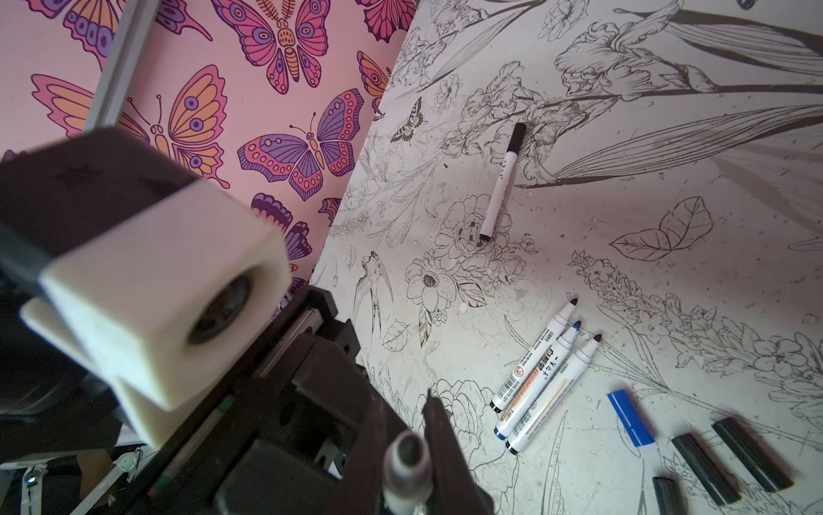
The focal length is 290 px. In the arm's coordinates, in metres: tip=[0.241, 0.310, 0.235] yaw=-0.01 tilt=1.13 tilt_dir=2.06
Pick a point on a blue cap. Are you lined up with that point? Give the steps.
Blue cap: pixel (631, 416)
Where the gripper would land, going straight down: (592, 404)
Offset right in the picture ≈ 0.026 m
Offset up in the picture ≈ -0.007 m
Picture right, in the arm's axes = (cos(yaw), sin(yaw)) = (cos(-0.01), sin(-0.01)) = (1.000, -0.010)
Picture up, in the arm's axes = (-sin(yaw), cos(yaw)) = (0.010, 1.000)
Move = offset right · picture right + offset up · picture up = 0.026 · (1.000, -0.010) + (-0.007) · (0.010, 1.000) = (0.026, -0.007) m
New position = tip + move = (0.241, 0.310) + (0.026, -0.007) = (0.267, 0.303) m
Distance to move = √(0.026² + (-0.007)²) = 0.027 m
Lined up (within 0.02 m)? 0.027 ≥ 0.02, so no
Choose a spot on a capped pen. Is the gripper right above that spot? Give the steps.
Capped pen: pixel (503, 178)
Where the gripper would land, going straight down: (592, 404)
Offset right in the picture ≈ -0.029 m
Offset up in the picture ≈ 0.222 m
Picture right, in the arm's axes = (cos(yaw), sin(yaw)) = (cos(-0.01), sin(-0.01)) = (1.000, -0.010)
Picture up, in the arm's axes = (-sin(yaw), cos(yaw)) = (0.010, 1.000)
Move = offset right · picture right + offset up · picture up = -0.029 · (1.000, -0.010) + 0.222 · (0.010, 1.000) = (-0.027, 0.222) m
New position = tip + move = (0.241, 0.310) + (-0.027, 0.222) = (0.214, 0.532) m
Distance to move = √((-0.027)² + 0.222²) = 0.224 m
Lined up (within 0.02 m)? 0.224 ≥ 0.02, so no
